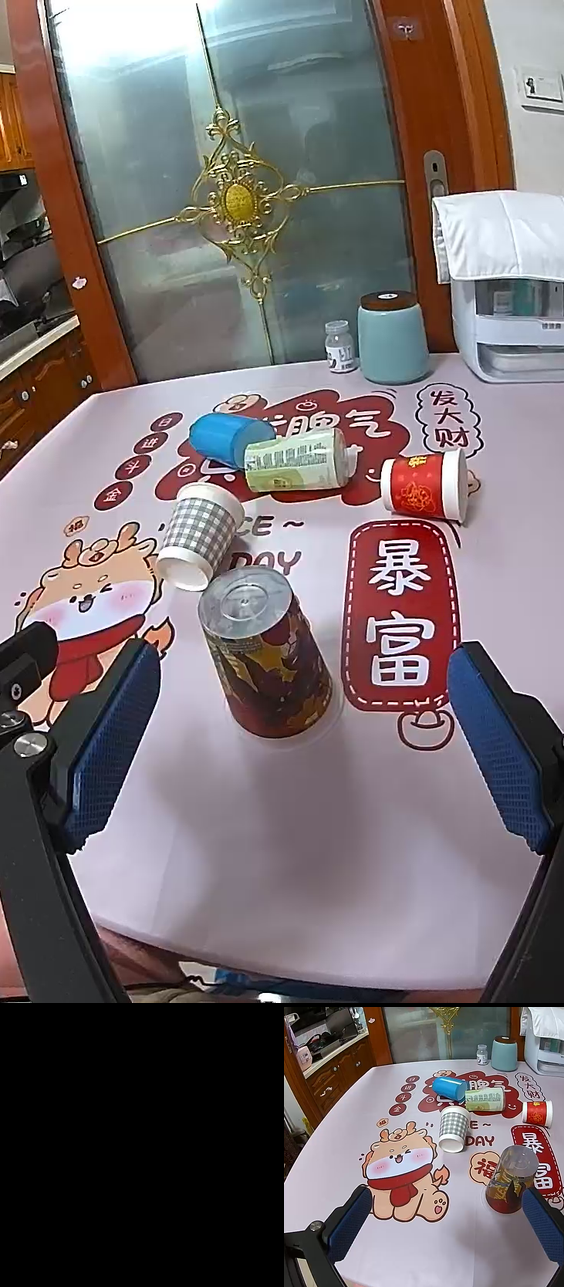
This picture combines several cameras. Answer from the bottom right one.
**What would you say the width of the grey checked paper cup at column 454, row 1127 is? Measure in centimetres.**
6.1 centimetres

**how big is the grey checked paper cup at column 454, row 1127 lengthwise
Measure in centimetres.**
10.4 centimetres

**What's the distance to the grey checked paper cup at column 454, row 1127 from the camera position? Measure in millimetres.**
373 millimetres

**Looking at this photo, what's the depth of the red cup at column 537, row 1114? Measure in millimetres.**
401 millimetres

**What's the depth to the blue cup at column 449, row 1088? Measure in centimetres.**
50.6 centimetres

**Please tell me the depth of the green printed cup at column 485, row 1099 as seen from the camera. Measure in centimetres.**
45.2 centimetres

